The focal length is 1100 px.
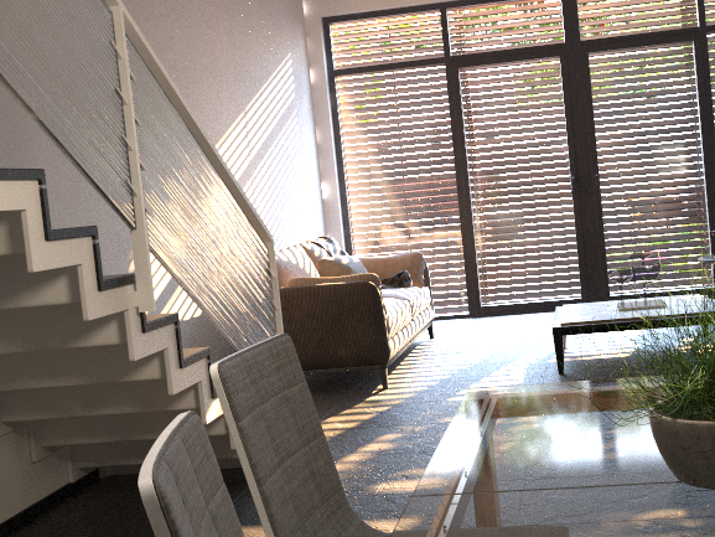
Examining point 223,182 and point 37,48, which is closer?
point 37,48

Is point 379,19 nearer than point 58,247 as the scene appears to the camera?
No

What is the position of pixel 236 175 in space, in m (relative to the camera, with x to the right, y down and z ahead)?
(-0.85, -0.65, 7.74)

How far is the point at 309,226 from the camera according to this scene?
965cm

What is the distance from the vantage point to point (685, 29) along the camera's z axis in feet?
31.4

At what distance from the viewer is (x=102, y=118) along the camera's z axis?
339cm

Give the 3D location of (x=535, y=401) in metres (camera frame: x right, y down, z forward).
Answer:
(0.39, 0.29, 2.38)

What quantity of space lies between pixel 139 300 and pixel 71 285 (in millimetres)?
304

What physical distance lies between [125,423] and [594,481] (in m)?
3.24

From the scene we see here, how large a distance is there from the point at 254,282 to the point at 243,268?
153 mm

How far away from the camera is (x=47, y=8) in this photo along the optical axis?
3.10 m

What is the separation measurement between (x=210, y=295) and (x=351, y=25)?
6516mm

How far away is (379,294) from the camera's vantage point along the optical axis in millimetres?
6825

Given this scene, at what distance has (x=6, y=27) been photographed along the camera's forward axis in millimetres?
2868

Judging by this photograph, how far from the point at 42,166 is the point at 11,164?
0.27 meters

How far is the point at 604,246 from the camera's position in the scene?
32.4ft

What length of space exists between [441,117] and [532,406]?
8.00 m

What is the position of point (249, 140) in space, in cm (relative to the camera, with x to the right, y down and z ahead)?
(-79, -94, 813)

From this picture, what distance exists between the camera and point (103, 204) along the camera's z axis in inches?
220

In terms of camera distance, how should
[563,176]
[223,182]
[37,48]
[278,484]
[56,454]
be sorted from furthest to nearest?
[563,176] → [56,454] → [223,182] → [37,48] → [278,484]

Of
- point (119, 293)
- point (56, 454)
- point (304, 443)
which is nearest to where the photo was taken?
point (304, 443)

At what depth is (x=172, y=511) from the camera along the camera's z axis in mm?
1167

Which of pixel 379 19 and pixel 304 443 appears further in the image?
pixel 379 19
